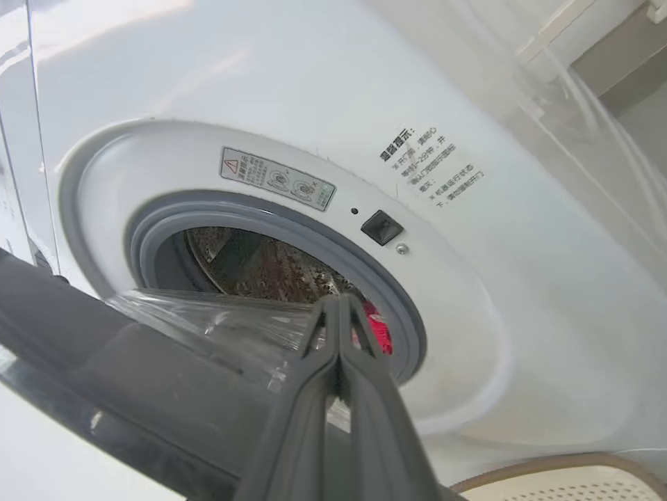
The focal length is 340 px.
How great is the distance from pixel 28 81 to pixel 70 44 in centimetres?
5.8

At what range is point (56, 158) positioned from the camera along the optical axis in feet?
0.870

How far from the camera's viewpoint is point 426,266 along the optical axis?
0.829 ft

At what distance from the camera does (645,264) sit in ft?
0.614

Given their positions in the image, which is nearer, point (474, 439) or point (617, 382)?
point (617, 382)

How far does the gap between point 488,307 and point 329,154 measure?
0.163m

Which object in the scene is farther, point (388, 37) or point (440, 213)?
point (440, 213)

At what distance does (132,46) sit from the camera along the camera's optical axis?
0.183m

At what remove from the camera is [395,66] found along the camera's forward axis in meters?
0.156

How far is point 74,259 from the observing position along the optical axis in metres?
0.376

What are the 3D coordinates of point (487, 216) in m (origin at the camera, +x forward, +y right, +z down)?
(0.189, 0.084, -0.018)

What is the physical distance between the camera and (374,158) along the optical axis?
186 mm

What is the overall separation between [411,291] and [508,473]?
0.310 meters

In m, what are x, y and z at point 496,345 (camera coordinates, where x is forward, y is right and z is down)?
(0.280, 0.135, 0.079)

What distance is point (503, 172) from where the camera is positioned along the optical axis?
0.172m

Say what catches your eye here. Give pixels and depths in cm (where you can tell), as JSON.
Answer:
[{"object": "grey rubber ring", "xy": [299, 219]}, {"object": "rectangular warning sticker", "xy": [278, 178], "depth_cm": 23.9}, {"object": "big white front-loading washing machine", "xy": [299, 83], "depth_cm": 17.2}, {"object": "small black latch socket", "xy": [382, 227], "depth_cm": 24.0}]

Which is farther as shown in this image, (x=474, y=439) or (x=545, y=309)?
(x=474, y=439)

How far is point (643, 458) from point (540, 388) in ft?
0.515
